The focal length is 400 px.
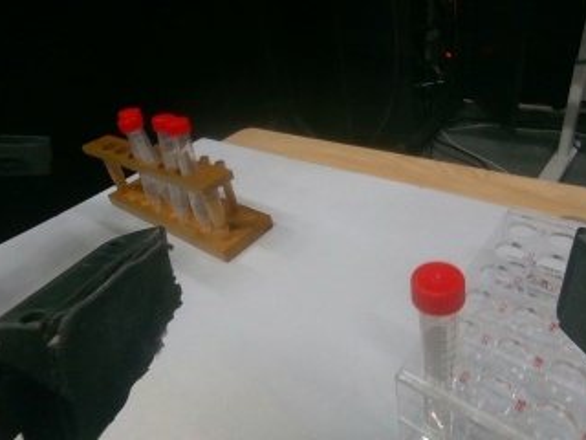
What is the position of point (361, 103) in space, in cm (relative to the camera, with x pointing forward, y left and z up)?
(156.2, -27.5, 46.2)

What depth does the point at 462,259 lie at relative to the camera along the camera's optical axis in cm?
33.3

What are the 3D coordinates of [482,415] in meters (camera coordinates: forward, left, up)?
(0.155, -0.077, -0.079)

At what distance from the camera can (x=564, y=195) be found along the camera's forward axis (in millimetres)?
405

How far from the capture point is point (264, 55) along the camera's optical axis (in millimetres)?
1607

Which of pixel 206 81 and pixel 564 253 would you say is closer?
pixel 564 253

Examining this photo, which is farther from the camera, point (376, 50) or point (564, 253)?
point (376, 50)

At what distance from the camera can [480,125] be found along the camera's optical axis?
74.39 inches

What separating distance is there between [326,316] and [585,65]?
149.8 centimetres

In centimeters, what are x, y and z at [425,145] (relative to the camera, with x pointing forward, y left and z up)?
(181.2, -62.1, 34.6)

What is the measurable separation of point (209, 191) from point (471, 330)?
24.3 centimetres

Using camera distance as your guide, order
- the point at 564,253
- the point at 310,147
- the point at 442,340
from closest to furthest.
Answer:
the point at 442,340 → the point at 564,253 → the point at 310,147

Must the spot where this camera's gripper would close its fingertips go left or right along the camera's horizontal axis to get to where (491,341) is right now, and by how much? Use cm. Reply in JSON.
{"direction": "right", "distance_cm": 8.0}

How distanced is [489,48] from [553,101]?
0.530 metres

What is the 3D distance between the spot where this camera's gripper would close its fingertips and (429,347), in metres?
0.084

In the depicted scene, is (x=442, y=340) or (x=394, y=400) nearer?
(x=442, y=340)

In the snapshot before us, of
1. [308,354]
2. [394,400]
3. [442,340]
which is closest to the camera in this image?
[442,340]

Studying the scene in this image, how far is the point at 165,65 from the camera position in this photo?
4.130ft

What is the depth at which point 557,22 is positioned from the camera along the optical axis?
1652 millimetres

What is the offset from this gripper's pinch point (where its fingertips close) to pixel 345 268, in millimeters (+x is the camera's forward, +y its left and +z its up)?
(242, -30, -37)

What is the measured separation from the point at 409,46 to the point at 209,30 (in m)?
0.703

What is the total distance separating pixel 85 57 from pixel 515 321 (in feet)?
3.846

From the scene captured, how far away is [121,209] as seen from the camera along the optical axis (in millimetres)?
525

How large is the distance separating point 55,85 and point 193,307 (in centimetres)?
91.7

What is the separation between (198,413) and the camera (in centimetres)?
26.8

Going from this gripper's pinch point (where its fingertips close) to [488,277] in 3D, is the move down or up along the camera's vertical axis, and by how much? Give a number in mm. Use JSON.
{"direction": "down", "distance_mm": 27}

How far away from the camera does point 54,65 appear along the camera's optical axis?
3.279 ft
